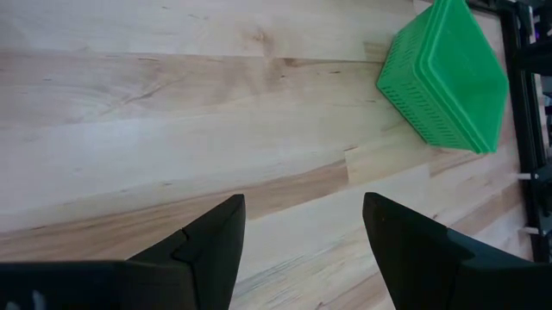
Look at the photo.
Quick one: is the green basket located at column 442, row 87 leftward of the tool tip?
1. Yes
2. No
2.
I want to point straight at the green basket. In my camera view, up or down?
1. down
2. up
2.
What is the depth gap between the gripper fingertips and the green basket, along the approach direction only?
1. 7.0 in
2. 43.3 in
3. 23.6 in
4. 12.8 in
1.
